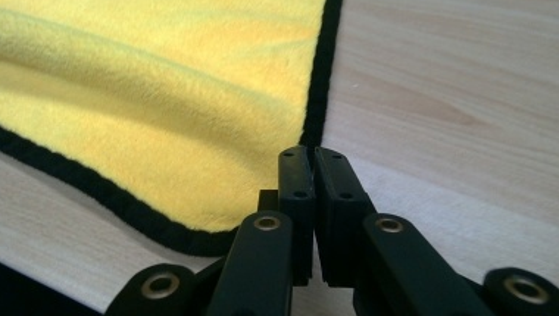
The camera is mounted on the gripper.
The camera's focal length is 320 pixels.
Judging by eye, the spot at pixel column 115, row 279 is 103 mm from the camera.
Judging by eye, the spot at pixel column 495, row 72 is 161 mm from the camera.
Judging by eye, the spot at pixel column 118, row 272 is 105 mm from the camera.
Judging by eye, the spot at pixel column 38, row 158 is 138 mm from the camera.
Judging by eye, the spot at pixel column 461, row 36 is 171 mm from the camera.
Judging by eye, the spot at pixel column 459, row 49 is 167 mm from the camera.
The spot at pixel column 3, row 2 is at a depth of 196 mm.
The direct distance between the spot at pixel column 118, row 272 and the spot at pixel column 495, row 72 works out to 190 mm.
